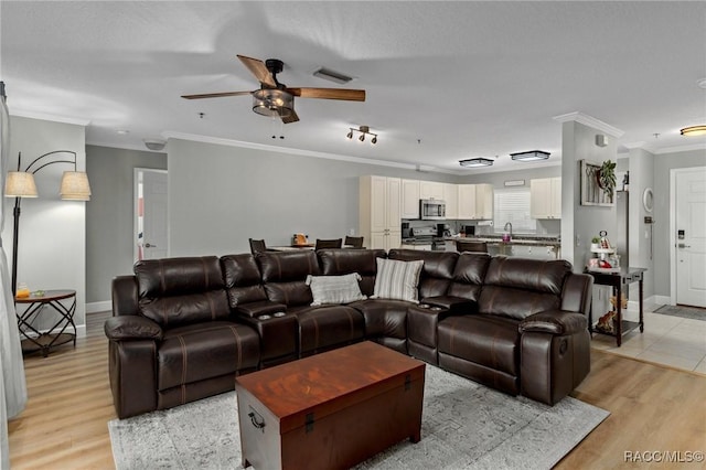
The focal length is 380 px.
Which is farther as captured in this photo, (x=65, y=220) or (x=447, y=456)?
(x=65, y=220)

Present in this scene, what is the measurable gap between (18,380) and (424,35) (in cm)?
361

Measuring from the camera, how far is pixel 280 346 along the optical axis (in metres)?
3.19

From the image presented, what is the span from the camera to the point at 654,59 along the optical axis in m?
2.76

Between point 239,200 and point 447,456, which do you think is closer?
point 447,456

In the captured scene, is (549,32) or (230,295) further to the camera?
(230,295)

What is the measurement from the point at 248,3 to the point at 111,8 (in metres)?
0.78

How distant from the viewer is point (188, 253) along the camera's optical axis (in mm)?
5398

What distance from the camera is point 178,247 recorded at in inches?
209

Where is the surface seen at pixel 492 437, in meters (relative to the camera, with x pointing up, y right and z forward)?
(-1.27, 0.88, 2.38)

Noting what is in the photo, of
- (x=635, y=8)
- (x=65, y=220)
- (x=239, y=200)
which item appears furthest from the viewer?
(x=239, y=200)

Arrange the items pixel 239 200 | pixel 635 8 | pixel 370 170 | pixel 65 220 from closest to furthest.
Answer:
pixel 635 8, pixel 65 220, pixel 239 200, pixel 370 170

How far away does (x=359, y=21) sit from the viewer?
7.43 ft

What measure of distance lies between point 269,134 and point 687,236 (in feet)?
21.8

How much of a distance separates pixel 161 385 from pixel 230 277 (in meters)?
1.19

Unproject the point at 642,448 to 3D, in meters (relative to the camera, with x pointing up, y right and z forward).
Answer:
(-1.28, 1.74, 2.28)

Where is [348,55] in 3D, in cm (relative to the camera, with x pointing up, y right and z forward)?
(129, -4, 273)

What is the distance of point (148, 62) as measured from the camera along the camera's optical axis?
9.36ft

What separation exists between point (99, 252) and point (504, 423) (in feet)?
19.8

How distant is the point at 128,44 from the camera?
2.56 metres

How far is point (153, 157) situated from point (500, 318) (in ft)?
19.2

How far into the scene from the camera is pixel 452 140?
565cm

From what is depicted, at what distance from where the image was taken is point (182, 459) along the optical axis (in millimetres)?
2174
